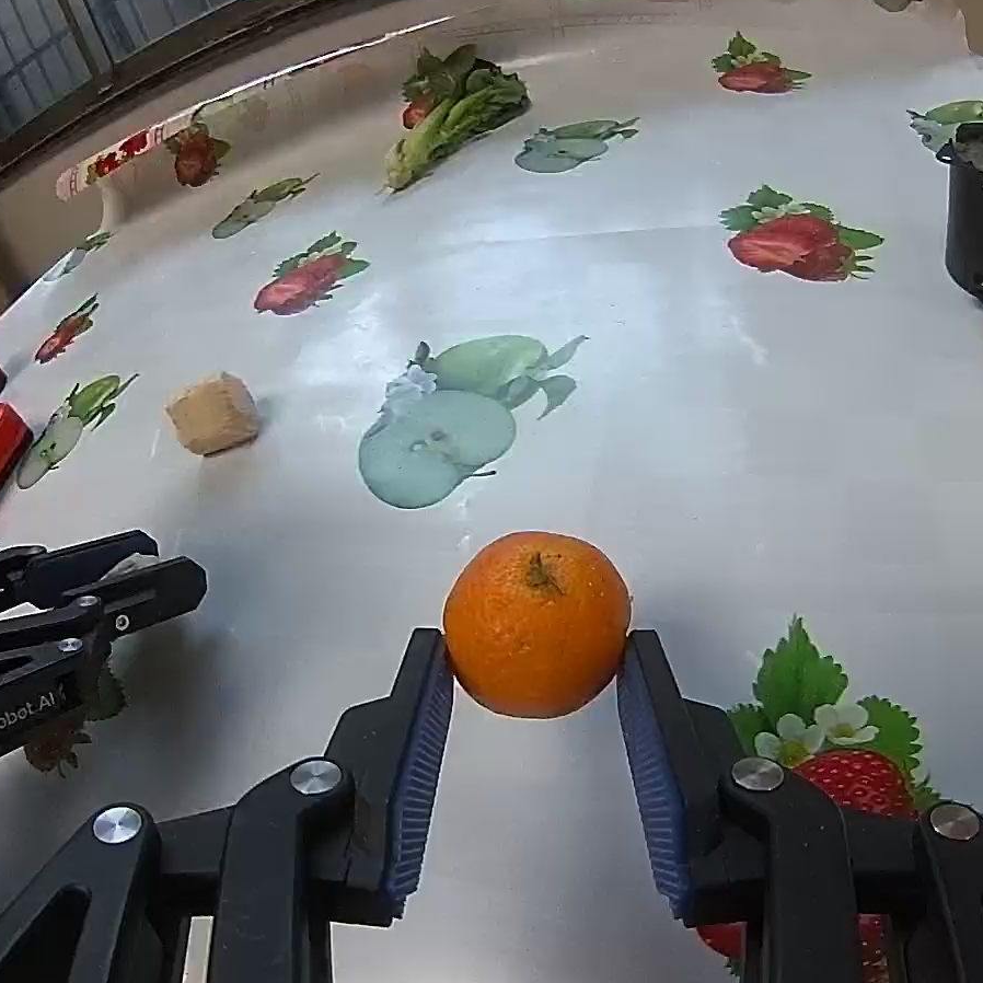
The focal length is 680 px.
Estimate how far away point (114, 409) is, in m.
0.333
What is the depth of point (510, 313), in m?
0.290
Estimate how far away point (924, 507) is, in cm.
17.7
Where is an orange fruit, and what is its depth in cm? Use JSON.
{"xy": [533, 623], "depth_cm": 10.7}
